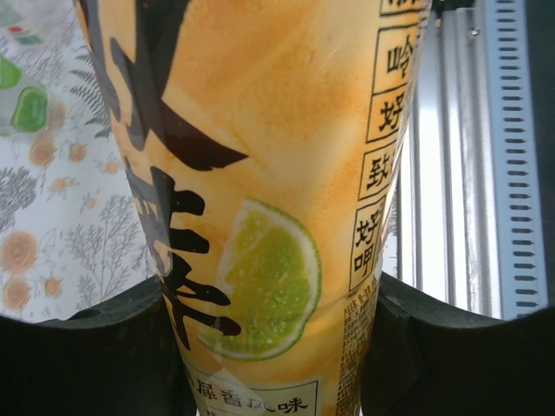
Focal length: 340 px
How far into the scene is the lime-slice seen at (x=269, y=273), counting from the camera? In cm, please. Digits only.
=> 6.6
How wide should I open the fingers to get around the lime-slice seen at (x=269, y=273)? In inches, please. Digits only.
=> 0.8
